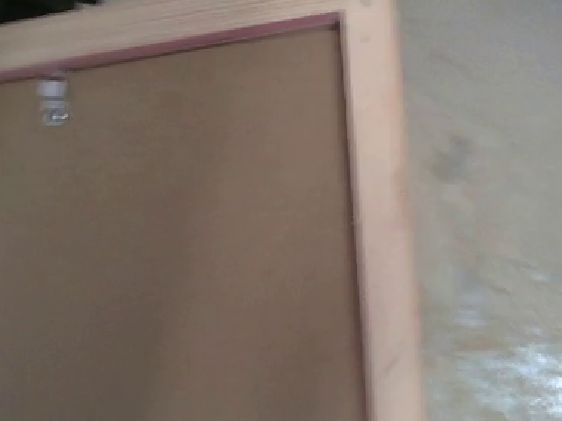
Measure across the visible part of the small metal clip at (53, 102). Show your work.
True size ≈ 1.6 cm
Opposite edges: (51, 76), (55, 125)
Size in pixels = √((55 − 51)² + (125 − 76)²) = 49 px
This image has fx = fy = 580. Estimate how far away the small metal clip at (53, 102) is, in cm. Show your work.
Depth = focal length × true size / size in pixels = 580 × 1.6 / 49 = 18.9 cm
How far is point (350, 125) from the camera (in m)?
0.174
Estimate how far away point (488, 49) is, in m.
0.269
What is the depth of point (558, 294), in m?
0.241
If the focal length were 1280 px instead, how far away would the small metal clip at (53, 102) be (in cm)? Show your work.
Depth = focal length × true size / size in pixels = 1280 × 1.6 / 49 = 41.8 cm
